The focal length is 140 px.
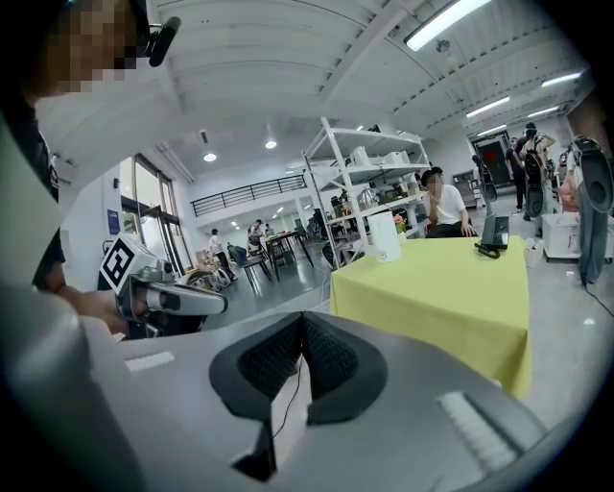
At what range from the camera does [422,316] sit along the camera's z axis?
0.330 meters

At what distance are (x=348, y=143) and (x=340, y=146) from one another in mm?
112

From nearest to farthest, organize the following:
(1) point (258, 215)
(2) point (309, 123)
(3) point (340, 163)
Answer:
(3) point (340, 163), (2) point (309, 123), (1) point (258, 215)

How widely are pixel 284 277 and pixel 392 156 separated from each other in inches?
102.66

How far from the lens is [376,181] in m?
2.156

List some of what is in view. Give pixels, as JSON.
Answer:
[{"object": "seated person", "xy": [441, 207]}]

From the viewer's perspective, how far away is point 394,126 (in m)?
2.592

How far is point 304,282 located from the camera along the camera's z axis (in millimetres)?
2126

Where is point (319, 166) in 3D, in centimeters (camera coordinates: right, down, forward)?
(68.1, -328.4, 602.0)

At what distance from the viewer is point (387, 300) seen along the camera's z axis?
0.458 m

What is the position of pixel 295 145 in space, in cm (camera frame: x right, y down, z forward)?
(-47.5, -474.3, 649.0)

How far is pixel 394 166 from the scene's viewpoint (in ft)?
4.785

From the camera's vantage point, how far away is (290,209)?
7.045m

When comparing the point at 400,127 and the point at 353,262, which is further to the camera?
the point at 400,127

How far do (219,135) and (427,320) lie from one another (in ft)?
21.462

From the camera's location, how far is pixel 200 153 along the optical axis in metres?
4.643

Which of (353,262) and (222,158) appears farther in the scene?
(222,158)

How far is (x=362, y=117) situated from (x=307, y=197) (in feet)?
16.239
